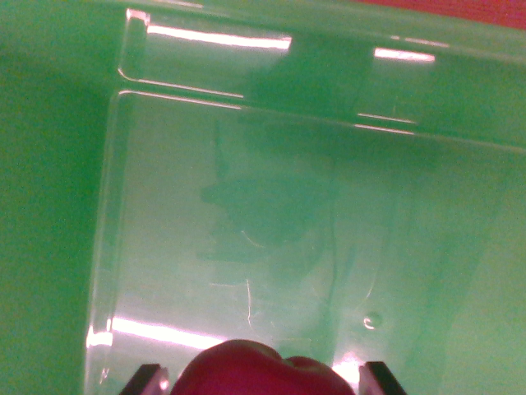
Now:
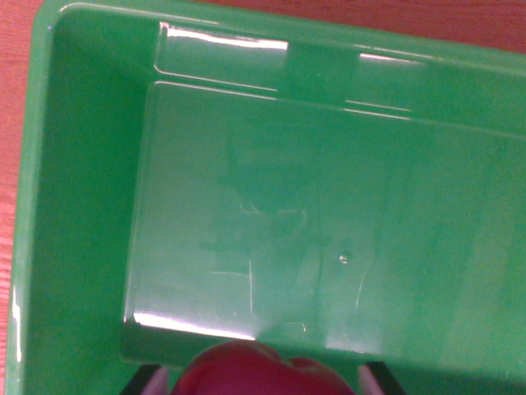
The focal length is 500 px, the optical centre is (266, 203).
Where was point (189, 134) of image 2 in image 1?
[164, 156]
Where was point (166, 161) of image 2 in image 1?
[135, 190]
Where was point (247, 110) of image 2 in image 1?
[238, 126]
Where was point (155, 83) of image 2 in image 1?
[120, 92]
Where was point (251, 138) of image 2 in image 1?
[242, 161]
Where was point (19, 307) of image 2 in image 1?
out of view
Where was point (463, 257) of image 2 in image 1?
out of view
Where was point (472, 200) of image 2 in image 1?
out of view
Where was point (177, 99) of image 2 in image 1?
[148, 111]
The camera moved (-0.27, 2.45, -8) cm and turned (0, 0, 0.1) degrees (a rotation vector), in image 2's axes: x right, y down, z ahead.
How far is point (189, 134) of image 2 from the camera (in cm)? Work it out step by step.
Match in image 1: (164, 156)
Lens distortion: small
Corrected for the turn = (164, 156) rotated by (0, 0, -0.1) degrees = (164, 156)
Shift in x = 164 - 189 = -25 px
Pixels from centre = 164 - 266 = -102 px
Depth = (focal length * move right - pixels from centre * move ahead) / shift = (500 * (-0.27) - (-102) * (-8)) / (-25) = (-135 - 816) / (-25) = -951 / (-25) = 38.0 cm
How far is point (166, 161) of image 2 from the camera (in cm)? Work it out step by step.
Match in image 1: (135, 190)
Lens distortion: small
Corrected for the turn = (135, 190) rotated by (0, 0, -0.1) degrees = (135, 190)
Shift in x = 135 - 166 = -31 px
Pixels from centre = 135 - 266 = -131 px
Depth = (focal length * move right - pixels from centre * move ahead) / shift = (500 * (-0.27) - (-131) * (-8)) / (-31) = (-135 - 1048) / (-31) = -1183 / (-31) = 38.2 cm
